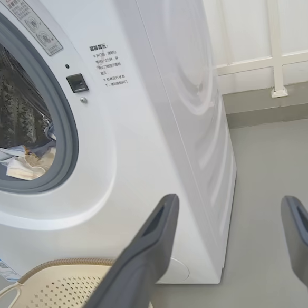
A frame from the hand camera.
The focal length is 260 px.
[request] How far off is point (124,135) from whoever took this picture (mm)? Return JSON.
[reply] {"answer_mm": 355}
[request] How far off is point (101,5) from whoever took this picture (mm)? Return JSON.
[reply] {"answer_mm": 275}
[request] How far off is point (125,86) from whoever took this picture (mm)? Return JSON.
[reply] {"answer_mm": 315}
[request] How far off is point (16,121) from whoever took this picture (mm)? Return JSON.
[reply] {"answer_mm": 645}
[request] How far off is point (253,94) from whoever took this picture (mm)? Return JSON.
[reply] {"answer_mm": 1036}
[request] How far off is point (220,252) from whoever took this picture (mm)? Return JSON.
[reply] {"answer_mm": 515}
